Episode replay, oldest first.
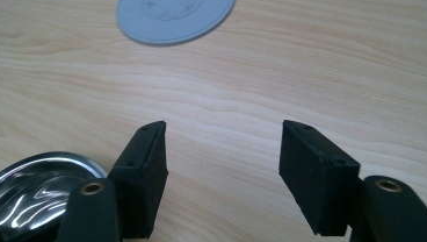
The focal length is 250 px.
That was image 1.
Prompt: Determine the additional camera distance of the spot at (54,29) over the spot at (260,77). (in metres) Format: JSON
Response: {"estimate_m": 0.077}

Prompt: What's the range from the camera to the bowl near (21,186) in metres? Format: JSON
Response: {"estimate_m": 0.197}

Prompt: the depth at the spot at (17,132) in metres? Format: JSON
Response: {"estimate_m": 0.263}

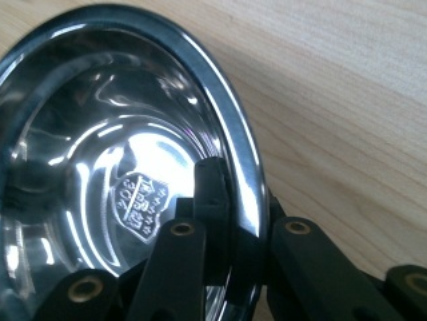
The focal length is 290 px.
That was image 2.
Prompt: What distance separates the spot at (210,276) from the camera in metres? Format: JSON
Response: {"estimate_m": 0.076}

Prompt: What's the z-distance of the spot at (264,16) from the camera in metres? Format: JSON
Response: {"estimate_m": 0.125}

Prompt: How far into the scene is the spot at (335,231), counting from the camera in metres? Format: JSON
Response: {"estimate_m": 0.108}

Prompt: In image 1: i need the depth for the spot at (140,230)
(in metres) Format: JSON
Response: {"estimate_m": 0.073}

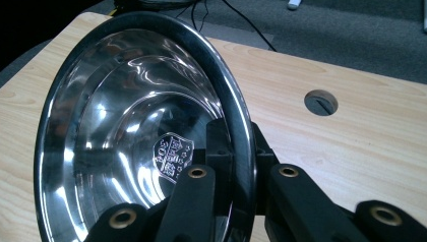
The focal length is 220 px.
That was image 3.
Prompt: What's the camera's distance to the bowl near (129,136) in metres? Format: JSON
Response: {"estimate_m": 0.180}

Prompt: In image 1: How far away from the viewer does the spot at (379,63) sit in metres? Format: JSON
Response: {"estimate_m": 0.255}

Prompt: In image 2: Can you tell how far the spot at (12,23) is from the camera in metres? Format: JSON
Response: {"estimate_m": 0.183}

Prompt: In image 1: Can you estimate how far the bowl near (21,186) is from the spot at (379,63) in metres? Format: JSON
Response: {"estimate_m": 0.344}

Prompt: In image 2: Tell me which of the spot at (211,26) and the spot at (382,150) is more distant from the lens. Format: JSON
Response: {"estimate": "spot at (211,26)"}

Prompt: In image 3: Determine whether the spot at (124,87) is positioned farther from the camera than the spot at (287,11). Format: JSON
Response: {"estimate": false}

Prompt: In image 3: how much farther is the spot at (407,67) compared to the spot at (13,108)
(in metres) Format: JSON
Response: {"estimate_m": 0.721}

